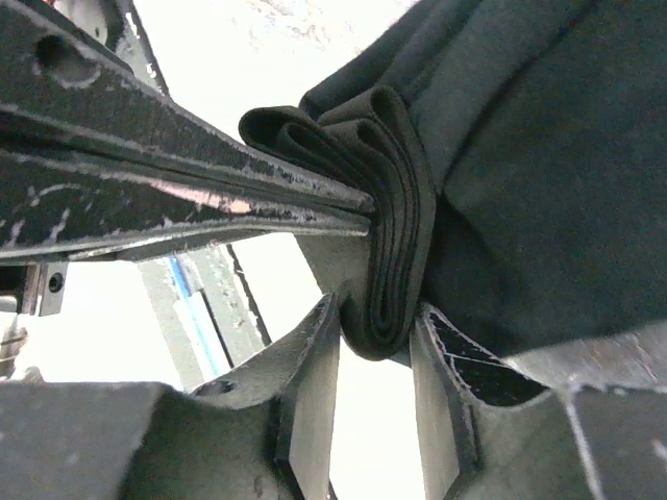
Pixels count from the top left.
### How far left/right must the TCP travel to sit in line with the fabric at pixel (617, 120)?
A) left by 6 centimeters B) right by 6 centimeters
B

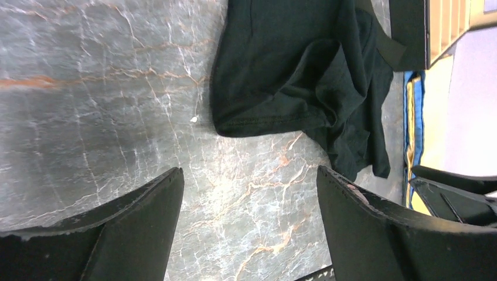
### How far left/right must the TCP travel to sit in line with the fabric at pixel (302, 74)?
A) right by 5 centimeters B) left by 5 centimeters
A

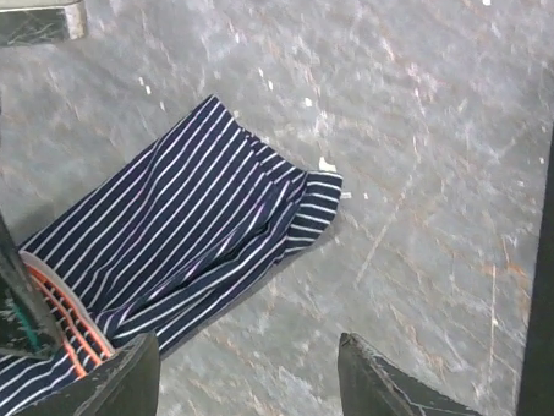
### How far left/right must the TCP travel to sit in line with the striped fabric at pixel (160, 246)?
A) right by 5 centimeters B) left by 5 centimeters
B

